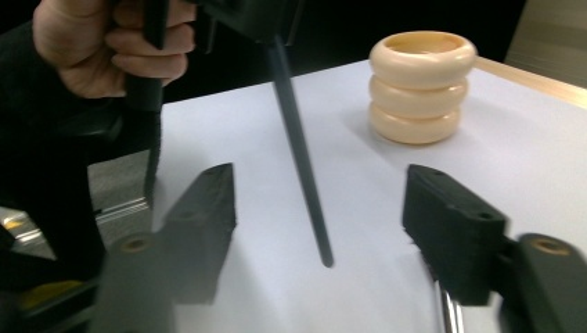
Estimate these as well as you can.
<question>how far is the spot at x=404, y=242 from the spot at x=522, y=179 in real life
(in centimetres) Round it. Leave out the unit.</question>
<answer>14</answer>
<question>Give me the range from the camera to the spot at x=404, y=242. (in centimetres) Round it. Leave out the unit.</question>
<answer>23</answer>
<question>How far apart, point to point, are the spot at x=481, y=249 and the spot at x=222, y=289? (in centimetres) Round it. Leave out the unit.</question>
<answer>19</answer>
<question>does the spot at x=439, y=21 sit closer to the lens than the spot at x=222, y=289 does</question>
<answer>no</answer>
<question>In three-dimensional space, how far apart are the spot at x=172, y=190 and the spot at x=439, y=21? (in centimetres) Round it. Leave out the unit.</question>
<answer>105</answer>
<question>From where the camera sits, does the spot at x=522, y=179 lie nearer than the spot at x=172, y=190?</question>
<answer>yes</answer>
